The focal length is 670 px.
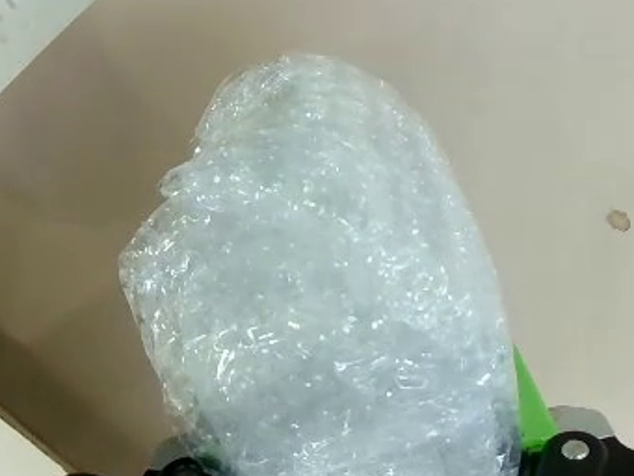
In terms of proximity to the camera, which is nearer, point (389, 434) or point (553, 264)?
point (389, 434)

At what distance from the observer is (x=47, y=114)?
0.982ft

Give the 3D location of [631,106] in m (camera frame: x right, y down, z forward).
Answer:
(0.152, -0.062, 0.297)

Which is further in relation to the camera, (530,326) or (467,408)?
(530,326)

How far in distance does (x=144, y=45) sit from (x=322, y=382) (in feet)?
0.745

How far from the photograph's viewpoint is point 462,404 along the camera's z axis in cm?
10.6

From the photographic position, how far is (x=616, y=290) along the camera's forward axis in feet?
1.134

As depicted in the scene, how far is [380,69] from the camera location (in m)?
0.290

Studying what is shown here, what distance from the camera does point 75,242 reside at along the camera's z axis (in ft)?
1.087

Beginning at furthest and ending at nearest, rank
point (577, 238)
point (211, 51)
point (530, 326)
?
point (530, 326)
point (577, 238)
point (211, 51)

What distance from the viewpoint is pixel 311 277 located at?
9.6cm

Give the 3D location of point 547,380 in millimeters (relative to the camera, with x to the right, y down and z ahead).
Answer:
(134, 85, 373)

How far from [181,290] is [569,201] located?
26.6cm

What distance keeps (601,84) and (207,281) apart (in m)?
0.257

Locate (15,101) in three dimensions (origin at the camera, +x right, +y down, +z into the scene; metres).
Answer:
(-0.145, -0.063, 0.296)

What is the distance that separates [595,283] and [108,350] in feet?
0.887

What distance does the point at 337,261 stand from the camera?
0.313 feet

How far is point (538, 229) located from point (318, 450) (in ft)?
0.825

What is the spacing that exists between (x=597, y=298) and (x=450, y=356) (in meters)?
0.279

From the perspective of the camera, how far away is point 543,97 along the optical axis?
0.295 meters

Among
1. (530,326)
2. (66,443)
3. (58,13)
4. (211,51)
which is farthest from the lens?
(58,13)

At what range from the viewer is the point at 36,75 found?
0.290 metres

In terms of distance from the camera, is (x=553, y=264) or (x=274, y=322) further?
(x=553, y=264)
